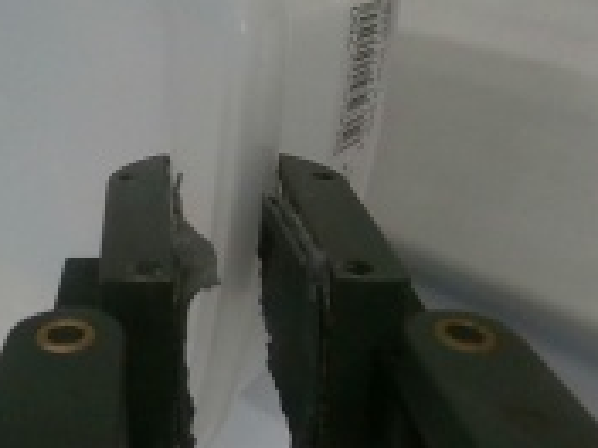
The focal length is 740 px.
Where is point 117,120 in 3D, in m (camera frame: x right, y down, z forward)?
(-0.029, -0.017, 0.116)

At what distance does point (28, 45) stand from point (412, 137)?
0.478 ft

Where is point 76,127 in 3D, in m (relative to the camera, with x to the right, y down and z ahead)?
(-0.039, -0.017, 0.124)

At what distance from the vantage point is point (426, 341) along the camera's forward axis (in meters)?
0.071

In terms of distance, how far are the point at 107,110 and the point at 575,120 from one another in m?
0.169

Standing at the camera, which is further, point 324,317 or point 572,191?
point 572,191

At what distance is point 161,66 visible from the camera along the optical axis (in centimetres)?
10.4

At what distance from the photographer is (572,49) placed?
259 mm

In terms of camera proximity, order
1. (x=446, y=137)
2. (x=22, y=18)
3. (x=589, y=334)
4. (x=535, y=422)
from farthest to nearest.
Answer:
(x=446, y=137) > (x=589, y=334) > (x=22, y=18) > (x=535, y=422)

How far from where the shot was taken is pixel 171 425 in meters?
0.074

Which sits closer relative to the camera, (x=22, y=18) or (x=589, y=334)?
(x=22, y=18)

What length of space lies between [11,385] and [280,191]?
0.167ft

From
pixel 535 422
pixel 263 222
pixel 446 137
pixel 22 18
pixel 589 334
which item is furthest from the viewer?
pixel 446 137

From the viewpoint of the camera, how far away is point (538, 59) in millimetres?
258

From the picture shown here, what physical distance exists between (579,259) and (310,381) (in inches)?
6.02

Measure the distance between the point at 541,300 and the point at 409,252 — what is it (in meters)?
0.036

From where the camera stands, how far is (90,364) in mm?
62

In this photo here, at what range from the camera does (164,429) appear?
0.241 ft

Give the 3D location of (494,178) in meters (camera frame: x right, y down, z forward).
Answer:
(0.056, -0.014, 0.232)

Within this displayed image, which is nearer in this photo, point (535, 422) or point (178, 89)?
point (535, 422)

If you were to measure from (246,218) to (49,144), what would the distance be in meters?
0.050

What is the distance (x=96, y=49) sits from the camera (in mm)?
114

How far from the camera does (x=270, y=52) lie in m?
0.096
